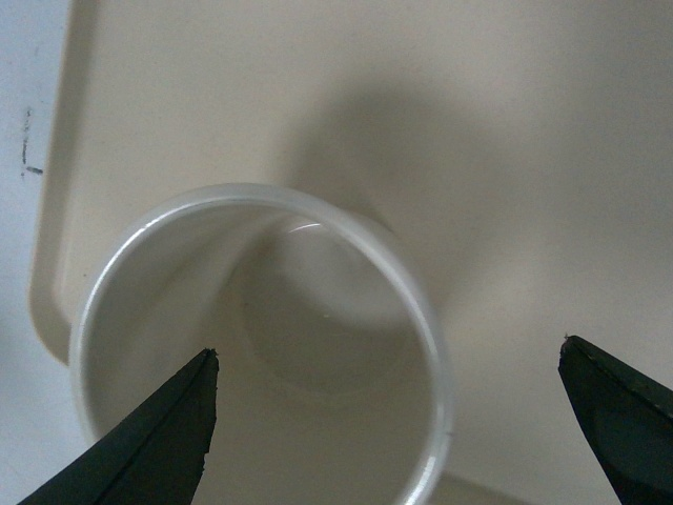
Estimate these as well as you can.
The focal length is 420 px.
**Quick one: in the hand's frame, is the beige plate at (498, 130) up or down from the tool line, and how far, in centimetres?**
up 3.1cm

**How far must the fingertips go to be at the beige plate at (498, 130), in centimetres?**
10.8cm

